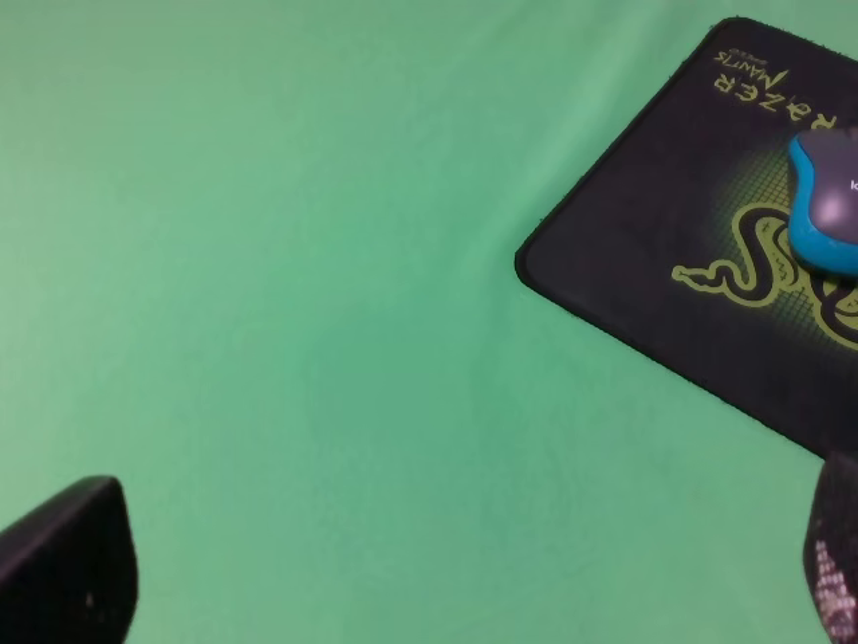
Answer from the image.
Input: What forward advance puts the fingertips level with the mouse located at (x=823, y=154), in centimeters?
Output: 31.6
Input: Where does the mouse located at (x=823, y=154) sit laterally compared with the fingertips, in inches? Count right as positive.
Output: +7.7
